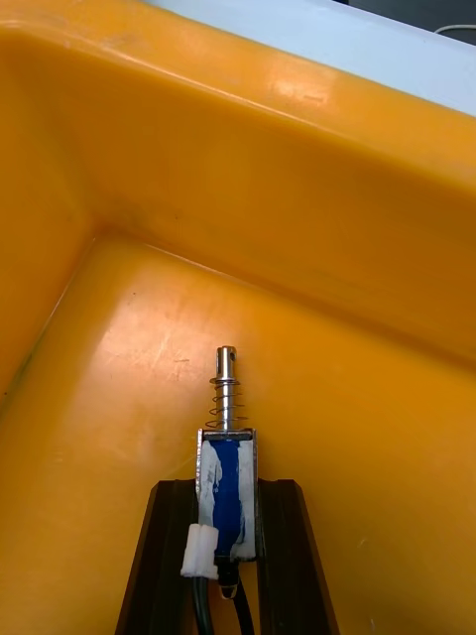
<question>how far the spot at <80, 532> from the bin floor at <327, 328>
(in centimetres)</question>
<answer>9.2 centimetres</answer>
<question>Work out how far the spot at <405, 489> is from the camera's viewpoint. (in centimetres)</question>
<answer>11.1 centimetres</answer>
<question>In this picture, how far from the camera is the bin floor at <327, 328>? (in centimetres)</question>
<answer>12.4 centimetres</answer>
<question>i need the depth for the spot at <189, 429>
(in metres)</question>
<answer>0.114 metres</answer>
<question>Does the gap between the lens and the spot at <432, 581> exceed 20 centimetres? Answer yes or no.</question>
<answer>No</answer>
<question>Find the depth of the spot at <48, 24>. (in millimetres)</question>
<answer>72 millimetres</answer>
